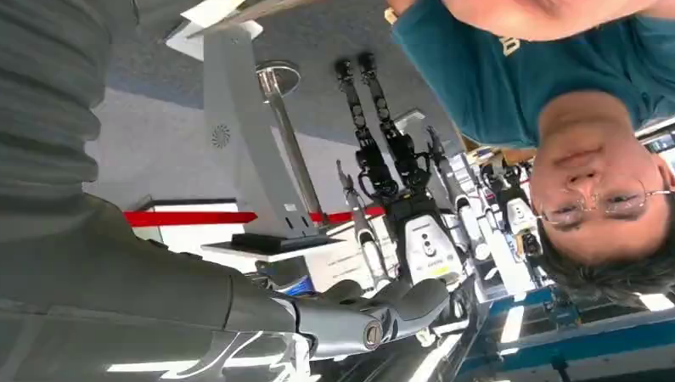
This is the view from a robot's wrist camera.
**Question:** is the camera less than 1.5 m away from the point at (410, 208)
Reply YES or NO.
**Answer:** NO

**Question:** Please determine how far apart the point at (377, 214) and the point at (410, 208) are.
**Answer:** 225 mm

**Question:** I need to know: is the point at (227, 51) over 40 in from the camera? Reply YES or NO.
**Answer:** YES

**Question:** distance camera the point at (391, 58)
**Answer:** 2335 mm

